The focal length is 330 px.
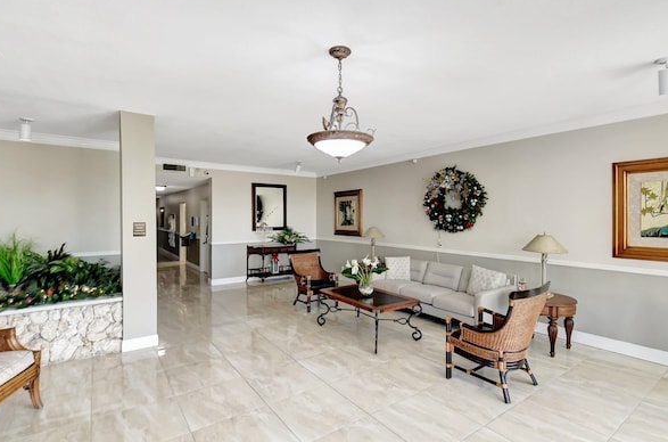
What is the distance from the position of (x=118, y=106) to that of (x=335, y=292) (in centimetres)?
338

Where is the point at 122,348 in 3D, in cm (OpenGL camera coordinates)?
(-240, -144, -375)

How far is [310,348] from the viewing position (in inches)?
153

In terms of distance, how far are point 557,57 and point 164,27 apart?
279cm

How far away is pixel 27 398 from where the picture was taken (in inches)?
109

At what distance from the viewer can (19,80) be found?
9.73 feet

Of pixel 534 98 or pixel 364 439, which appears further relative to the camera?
pixel 534 98

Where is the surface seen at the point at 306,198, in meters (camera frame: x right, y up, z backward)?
(-0.71, 0.57, -8.69)

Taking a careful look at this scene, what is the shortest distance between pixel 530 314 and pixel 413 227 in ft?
11.1

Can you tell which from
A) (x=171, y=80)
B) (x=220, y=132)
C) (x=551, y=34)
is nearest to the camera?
(x=551, y=34)

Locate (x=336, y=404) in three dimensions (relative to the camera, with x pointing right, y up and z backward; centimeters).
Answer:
(2, -150, -270)

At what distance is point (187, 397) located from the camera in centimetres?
280

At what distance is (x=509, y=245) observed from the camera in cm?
477

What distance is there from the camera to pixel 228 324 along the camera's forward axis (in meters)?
4.73

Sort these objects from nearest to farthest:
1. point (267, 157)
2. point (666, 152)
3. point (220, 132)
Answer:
point (666, 152)
point (220, 132)
point (267, 157)

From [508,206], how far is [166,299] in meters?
5.97

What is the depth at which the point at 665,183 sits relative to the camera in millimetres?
3501

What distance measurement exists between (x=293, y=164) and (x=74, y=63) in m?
4.92

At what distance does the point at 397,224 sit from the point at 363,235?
796 millimetres

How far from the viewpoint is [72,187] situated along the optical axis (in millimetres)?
5200

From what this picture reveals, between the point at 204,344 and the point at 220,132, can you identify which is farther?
the point at 220,132

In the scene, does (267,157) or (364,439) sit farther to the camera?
(267,157)

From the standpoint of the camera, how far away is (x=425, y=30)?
2166 millimetres
